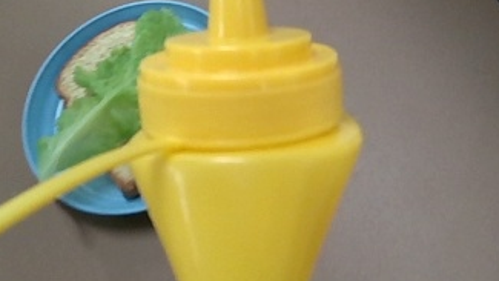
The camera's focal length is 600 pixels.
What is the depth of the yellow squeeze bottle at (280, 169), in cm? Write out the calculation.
Actual size ≈ 3.9 cm
Opposite edges: (149, 211), (360, 145)
Size in pixels = √((360 - 149)² + (211 - 145)²) = 221 px
Distance = focal length · actual size / size in pixels = 600 · 3.9 / 221 = 10.6 cm
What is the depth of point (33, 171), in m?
0.513
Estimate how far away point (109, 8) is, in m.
0.575
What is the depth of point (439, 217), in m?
0.442
